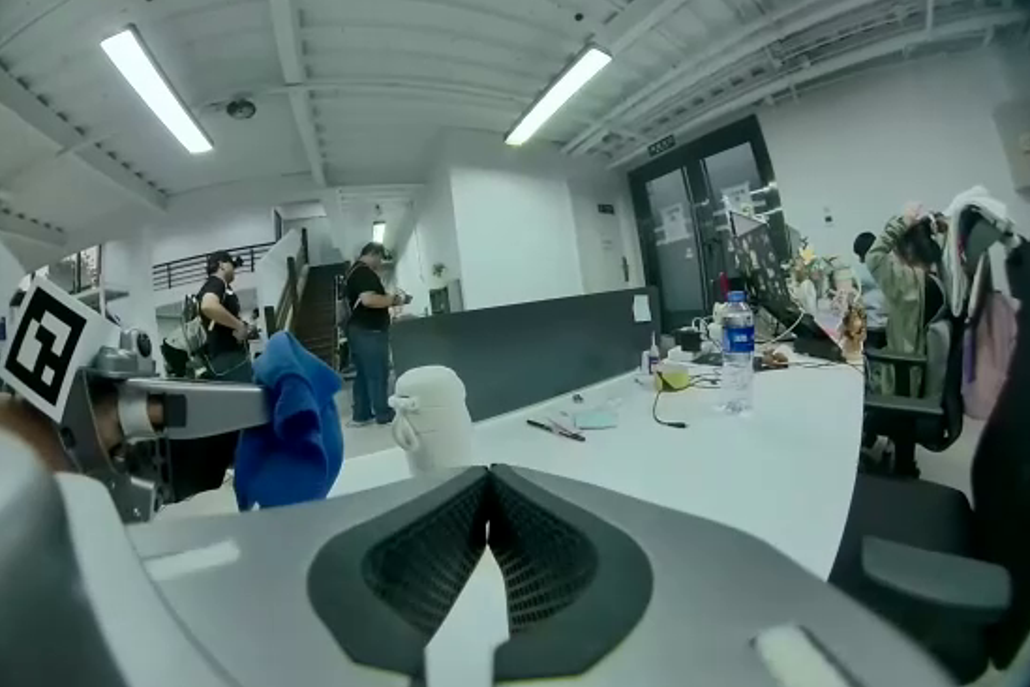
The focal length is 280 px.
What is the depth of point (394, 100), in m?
1.987
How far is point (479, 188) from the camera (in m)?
2.639
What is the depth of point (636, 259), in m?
3.604
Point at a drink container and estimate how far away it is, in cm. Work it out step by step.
Position in the image: (430, 417)
Opposite edges: (391, 428), (468, 412)
Apparent span = √((468 - 391)² + (428 - 412)²) = 79 px
Physical span ≈ 7.1 cm
Depth = focal length × physical span / apparent span = 280 × 7.1 / 79 = 25.2 cm
